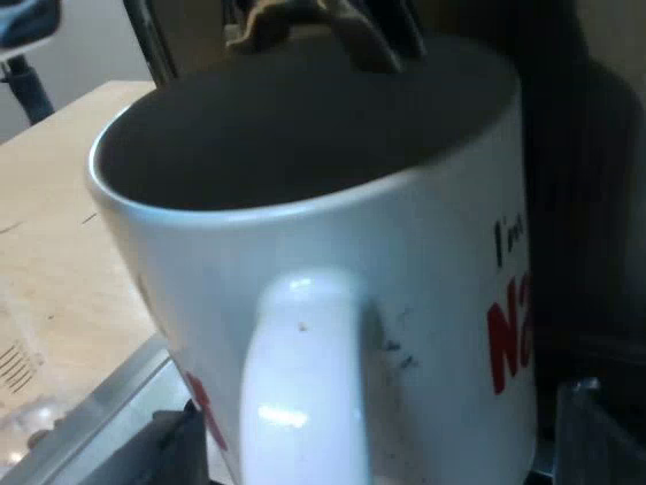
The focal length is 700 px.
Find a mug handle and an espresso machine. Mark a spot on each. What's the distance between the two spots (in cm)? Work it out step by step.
Mug handle: at (307, 482), depth ≈ 8.8 cm
Espresso machine: at (629, 81), depth ≈ 14.8 cm
Difference across the image ≈ 9.1 cm
Depth difference = 14.8 - 8.8 = 6.0 cm
Distance = sqrt(difference across the image^2 + depth difference^2) = sqrt(9.1^2 + 6.0^2) = 10.9 cm
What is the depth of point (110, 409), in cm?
22.0
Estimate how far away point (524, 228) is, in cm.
14.0
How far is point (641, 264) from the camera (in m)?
0.18
